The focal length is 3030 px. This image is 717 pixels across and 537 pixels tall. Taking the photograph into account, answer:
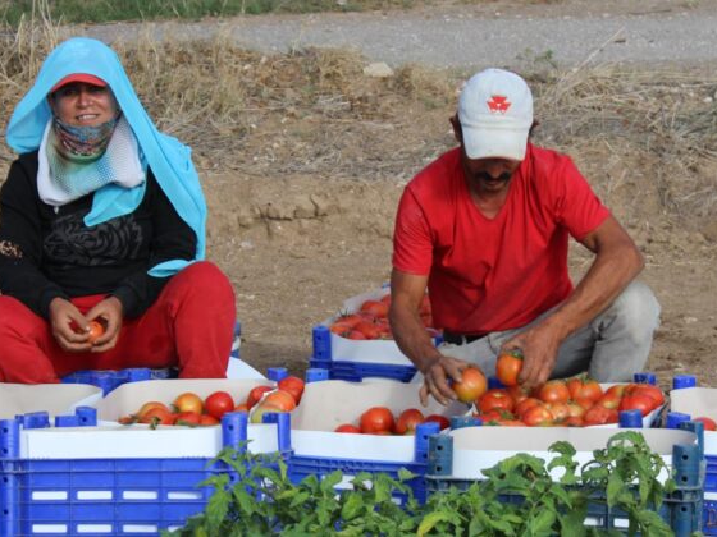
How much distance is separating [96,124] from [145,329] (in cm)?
75

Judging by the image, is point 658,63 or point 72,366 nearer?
point 72,366

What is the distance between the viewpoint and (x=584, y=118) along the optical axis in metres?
19.2

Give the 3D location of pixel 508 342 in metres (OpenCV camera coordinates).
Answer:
(0.45, 0.22, 9.13)

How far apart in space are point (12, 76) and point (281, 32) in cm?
732

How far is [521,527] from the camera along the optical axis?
6.55m

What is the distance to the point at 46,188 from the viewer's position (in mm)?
10519

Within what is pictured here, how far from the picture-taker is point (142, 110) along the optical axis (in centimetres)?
1079

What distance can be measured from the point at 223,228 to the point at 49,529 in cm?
1001

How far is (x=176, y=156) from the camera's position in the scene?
10880 millimetres

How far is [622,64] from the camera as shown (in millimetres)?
22056

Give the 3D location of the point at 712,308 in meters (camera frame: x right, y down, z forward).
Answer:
(1.70, 0.19, 14.61)

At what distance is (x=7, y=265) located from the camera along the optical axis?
10471 mm

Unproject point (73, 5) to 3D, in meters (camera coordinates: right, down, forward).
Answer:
(-2.82, -2.60, 29.97)

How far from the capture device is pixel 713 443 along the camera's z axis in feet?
24.3

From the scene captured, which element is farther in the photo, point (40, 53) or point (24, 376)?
point (40, 53)

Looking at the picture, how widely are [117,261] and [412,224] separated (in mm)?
1490

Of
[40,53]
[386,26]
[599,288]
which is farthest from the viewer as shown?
[386,26]

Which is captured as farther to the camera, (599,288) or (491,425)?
(599,288)

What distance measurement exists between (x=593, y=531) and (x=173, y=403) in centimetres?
271

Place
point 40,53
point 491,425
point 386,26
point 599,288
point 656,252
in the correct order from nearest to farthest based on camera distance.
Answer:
point 491,425 → point 599,288 → point 656,252 → point 40,53 → point 386,26

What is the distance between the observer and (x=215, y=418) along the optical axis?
8912 mm

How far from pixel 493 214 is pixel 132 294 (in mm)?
1383
